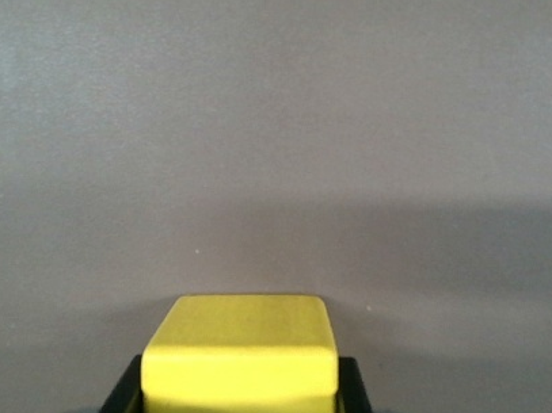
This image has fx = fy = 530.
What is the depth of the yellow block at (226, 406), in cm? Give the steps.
True size ≈ 5.2 cm
Edge pixels: (143, 409), (343, 404)
Size in the image = √((343 - 143)² + (409 - 404)²) = 200 px
Depth = focal length · true size / size in the image = 530 · 5.2 / 200 = 13.8 cm
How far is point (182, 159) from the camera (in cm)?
17.1
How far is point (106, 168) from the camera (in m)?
0.172
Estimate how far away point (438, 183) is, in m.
0.172
